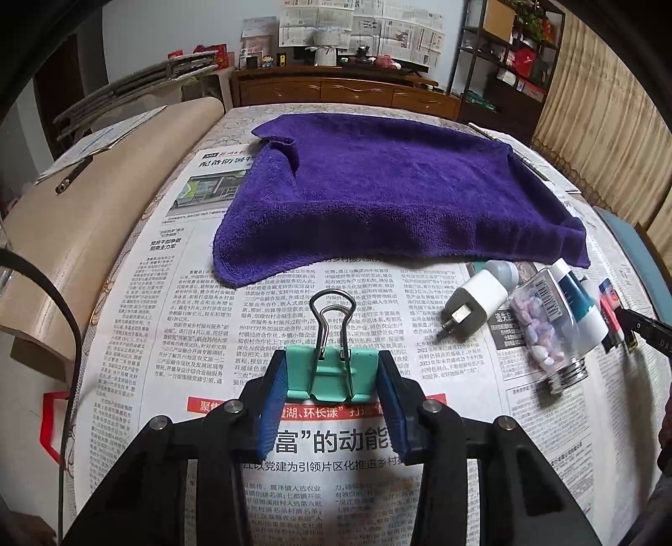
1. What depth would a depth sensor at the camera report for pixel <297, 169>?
about 23.0 centimetres
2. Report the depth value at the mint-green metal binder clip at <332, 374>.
about 10.9 centimetres
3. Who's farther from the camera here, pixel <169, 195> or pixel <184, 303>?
pixel <169, 195>
